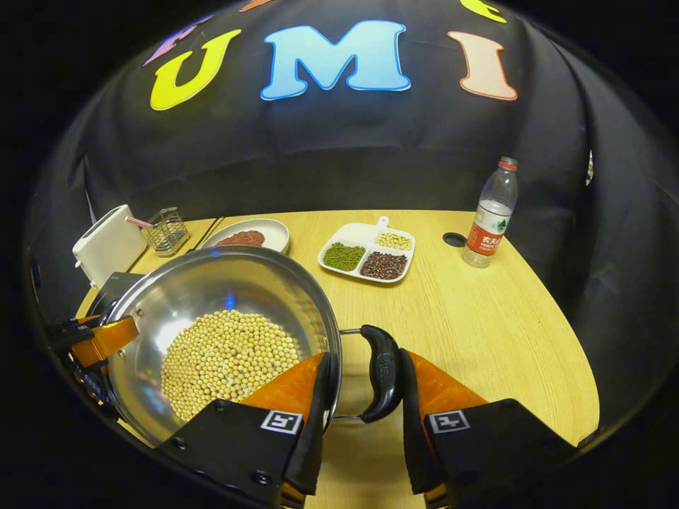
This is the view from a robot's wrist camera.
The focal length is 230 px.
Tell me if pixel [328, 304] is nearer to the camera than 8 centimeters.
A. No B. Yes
A
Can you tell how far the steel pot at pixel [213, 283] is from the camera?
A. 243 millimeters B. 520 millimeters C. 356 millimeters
A
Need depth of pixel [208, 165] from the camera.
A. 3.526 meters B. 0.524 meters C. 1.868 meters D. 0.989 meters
B
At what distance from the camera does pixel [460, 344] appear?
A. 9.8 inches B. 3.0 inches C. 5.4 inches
A
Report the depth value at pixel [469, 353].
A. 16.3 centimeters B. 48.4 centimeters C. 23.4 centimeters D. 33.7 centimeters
C
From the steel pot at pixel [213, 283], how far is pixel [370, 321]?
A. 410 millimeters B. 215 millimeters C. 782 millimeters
B
